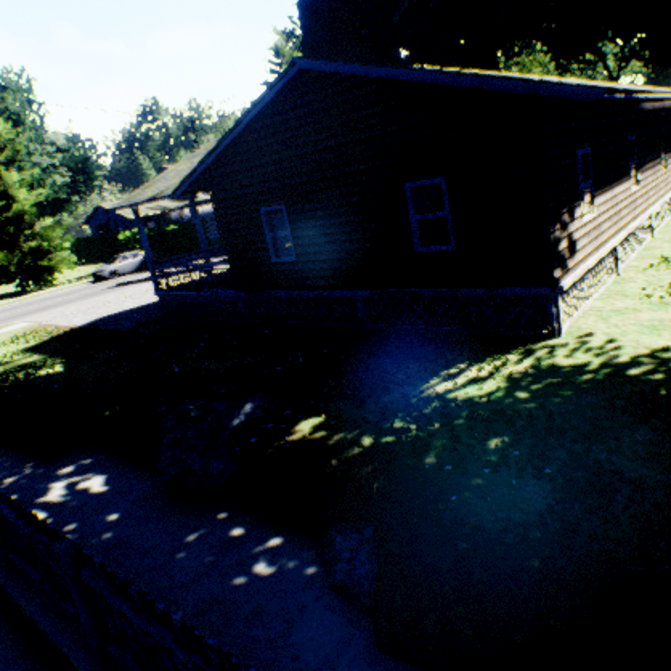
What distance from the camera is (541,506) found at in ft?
18.9

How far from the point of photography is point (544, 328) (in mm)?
10489

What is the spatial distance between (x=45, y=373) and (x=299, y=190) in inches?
375

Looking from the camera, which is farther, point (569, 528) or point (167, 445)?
point (167, 445)

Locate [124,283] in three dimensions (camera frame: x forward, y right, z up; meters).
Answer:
(34.98, -14.13, 3.65)

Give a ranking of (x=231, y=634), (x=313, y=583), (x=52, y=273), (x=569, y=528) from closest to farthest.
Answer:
(x=569, y=528) < (x=231, y=634) < (x=313, y=583) < (x=52, y=273)

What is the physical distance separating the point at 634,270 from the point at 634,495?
33.9 feet

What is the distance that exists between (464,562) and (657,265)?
12.3 meters

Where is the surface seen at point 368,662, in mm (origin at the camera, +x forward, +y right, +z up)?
(5601, 359, -3383)

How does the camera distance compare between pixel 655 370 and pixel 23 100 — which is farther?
pixel 23 100

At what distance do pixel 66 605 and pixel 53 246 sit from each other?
4215 centimetres

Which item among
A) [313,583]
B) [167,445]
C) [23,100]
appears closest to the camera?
[313,583]

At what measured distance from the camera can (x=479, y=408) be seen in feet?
26.9

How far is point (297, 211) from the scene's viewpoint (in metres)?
13.8

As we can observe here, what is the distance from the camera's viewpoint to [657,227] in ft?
59.6

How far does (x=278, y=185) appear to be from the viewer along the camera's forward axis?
13888 millimetres

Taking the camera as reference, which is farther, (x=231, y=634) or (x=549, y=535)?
(x=231, y=634)

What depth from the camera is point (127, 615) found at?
4.11 metres

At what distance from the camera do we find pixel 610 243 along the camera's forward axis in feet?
41.9

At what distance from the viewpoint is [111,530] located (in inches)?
353

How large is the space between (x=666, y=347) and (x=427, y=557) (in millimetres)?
6337

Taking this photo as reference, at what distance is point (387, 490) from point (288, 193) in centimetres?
939

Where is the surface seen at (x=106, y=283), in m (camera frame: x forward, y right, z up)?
(37.34, -16.32, 3.89)
